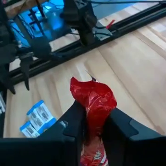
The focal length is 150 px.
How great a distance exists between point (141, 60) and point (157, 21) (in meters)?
0.22

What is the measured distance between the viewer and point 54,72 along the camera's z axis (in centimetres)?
54.2

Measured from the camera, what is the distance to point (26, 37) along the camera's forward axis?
4.969ft

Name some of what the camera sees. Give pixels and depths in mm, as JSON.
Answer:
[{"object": "red wrapped candy", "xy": [91, 99], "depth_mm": 87}]

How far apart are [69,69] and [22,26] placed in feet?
3.84

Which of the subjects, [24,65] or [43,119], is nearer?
[24,65]

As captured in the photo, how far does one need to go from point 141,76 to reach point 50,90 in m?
0.28

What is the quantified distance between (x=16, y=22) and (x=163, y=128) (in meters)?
1.50

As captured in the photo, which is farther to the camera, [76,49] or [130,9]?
[130,9]

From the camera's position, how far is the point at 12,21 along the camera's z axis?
1.38 metres

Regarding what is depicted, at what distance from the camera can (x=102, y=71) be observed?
1.556ft

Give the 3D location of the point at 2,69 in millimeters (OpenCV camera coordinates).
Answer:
(-173, -29, 317)

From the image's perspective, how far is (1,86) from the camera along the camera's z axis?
0.55 meters

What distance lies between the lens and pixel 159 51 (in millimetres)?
459

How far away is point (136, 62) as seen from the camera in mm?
457

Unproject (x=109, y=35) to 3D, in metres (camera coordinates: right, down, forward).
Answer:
(0.098, -0.174, 0.552)

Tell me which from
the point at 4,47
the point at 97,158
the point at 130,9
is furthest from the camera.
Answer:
the point at 130,9

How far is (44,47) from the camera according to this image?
1.031 feet
